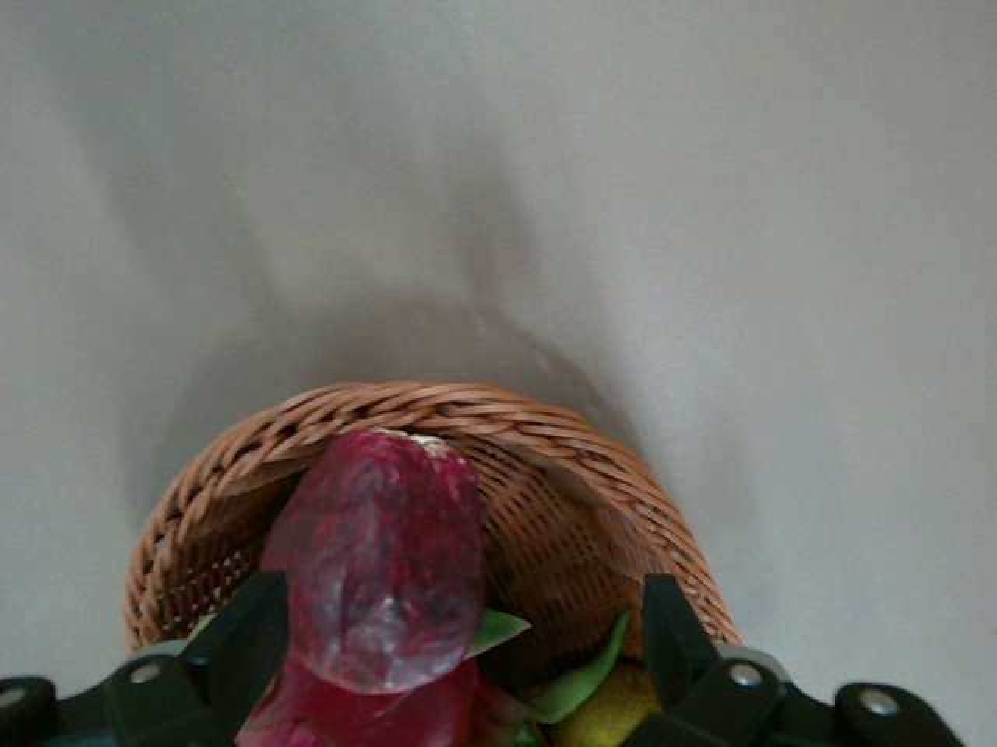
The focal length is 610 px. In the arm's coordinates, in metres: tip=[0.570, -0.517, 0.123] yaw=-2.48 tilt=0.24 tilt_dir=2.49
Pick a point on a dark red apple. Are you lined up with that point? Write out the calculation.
Dark red apple: pixel (382, 561)
Spot straight below the gripper: (464, 506)
Gap right in the image ≈ -0.026 m
Gap up in the image ≈ 0.000 m
Image right, in the arm's axes = (cos(yaw), sin(yaw)) = (cos(-2.48), sin(-2.48)) = (-0.789, -0.614)
Image up, in the arm's axes = (-sin(yaw), cos(yaw)) = (0.614, -0.789)
Move = gap right × image right + gap up × image up = -0.026 × (-0.789, -0.614) + 0.000 × (0.614, -0.789) = (0.021, 0.016) m
Goal = tip + move = (0.570, -0.517) + (0.021, 0.016) = (0.591, -0.501) m
Distance to move = √(0.021² + 0.016²) = 0.026 m
Lined up (within 0.02 m)? 0.026 ≥ 0.02, so no
